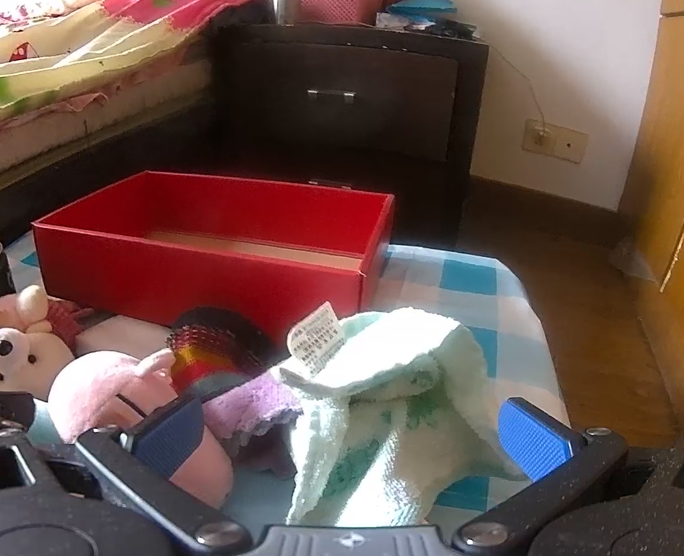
Input: Could you estimate how far the dark nightstand at column 348, row 98 is from the camera? Report lengths in mm.
Output: 779 mm
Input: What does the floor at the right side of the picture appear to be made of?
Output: Wood
Input: The spot at column 161, row 20 is it farther from camera than the spot at column 487, row 361? Write 1 for yes and 0 for no.
Output: 1
Input: Between the spot at column 564, row 161 and the spot at column 63, row 241, which is nearer the lens?
Output: The spot at column 63, row 241
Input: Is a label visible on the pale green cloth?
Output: Yes, a white label with printed text is attached to the cloth.
Input: Estimate the distance from the camera to the spot at column 25, row 68. Report lengths in mm.
Output: 497 mm
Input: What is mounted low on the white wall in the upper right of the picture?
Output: An electrical outlet
